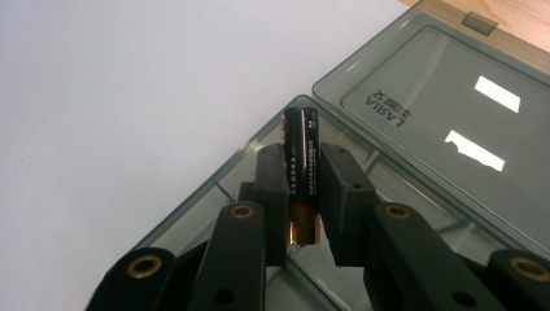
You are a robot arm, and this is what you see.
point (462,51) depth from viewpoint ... 194 millimetres
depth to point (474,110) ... 177 millimetres
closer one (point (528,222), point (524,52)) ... point (528,222)
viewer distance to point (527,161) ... 163 millimetres
